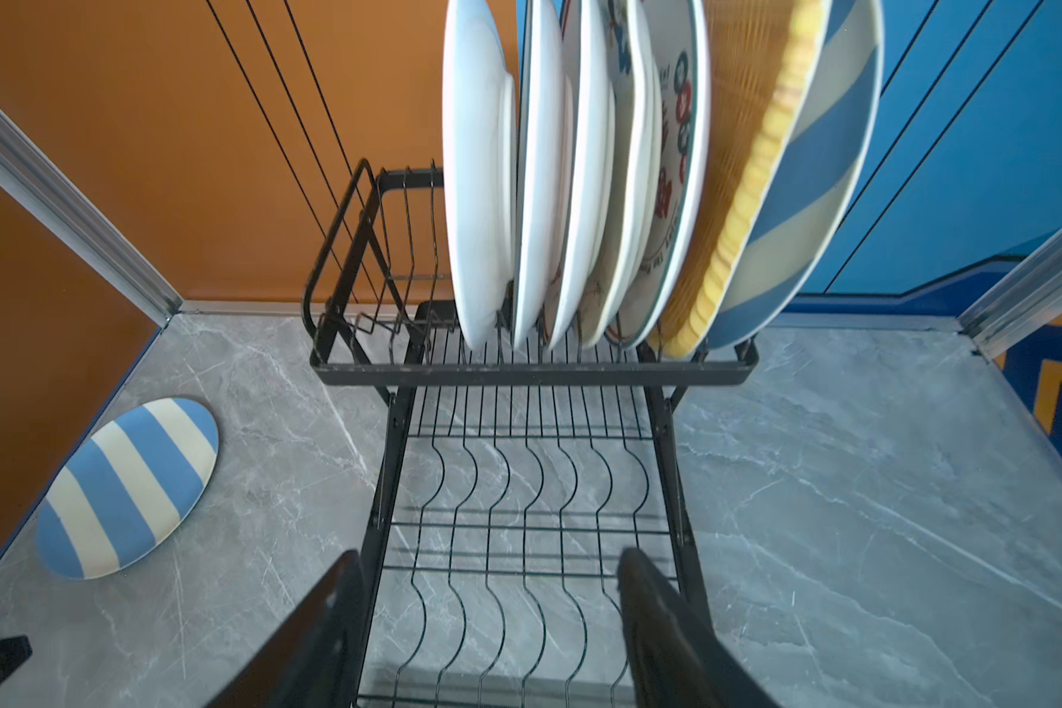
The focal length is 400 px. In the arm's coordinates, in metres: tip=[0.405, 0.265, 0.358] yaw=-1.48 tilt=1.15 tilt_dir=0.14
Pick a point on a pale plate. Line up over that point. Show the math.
Pale plate: at (478, 114)
Going straight down, the gripper lands at: (535, 660)
Error right in the picture ≈ -0.005 m
Error up in the picture ≈ 0.161 m
Picture right, in the arm's axes = (cos(yaw), sin(yaw)) = (cos(-1.48), sin(-1.48)) = (0.091, -0.996)
Picture up, in the arm's axes = (-sin(yaw), cos(yaw)) = (0.996, 0.091)
Move = error right * picture right + error up * picture up = -0.005 * (0.091, -0.996) + 0.161 * (0.996, 0.091) = (0.160, 0.020) m
Target = tip + move = (0.405, 0.265) + (0.160, 0.020) = (0.565, 0.285) m
Length of the move = sqrt(0.160^2 + 0.020^2) = 0.161 m
Lined up before the move (within 0.02 m)? 0.161 >= 0.02, so no
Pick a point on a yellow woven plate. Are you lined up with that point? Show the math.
Yellow woven plate: at (768, 30)
Going straight down, the gripper lands at: (535, 660)
Error right in the picture ≈ 0.108 m
Error up in the picture ≈ 0.164 m
Picture right, in the arm's axes = (cos(yaw), sin(yaw)) = (cos(-1.48), sin(-1.48)) = (0.091, -0.996)
Picture up, in the arm's axes = (-sin(yaw), cos(yaw)) = (0.996, 0.091)
Move = error right * picture right + error up * picture up = 0.108 * (0.091, -0.996) + 0.164 * (0.996, 0.091) = (0.173, -0.093) m
Target = tip + move = (0.405, 0.265) + (0.173, -0.093) = (0.578, 0.172) m
Length of the move = sqrt(0.173^2 + (-0.093)^2) = 0.196 m
Lined up (within 0.02 m)? 0.196 >= 0.02, so no
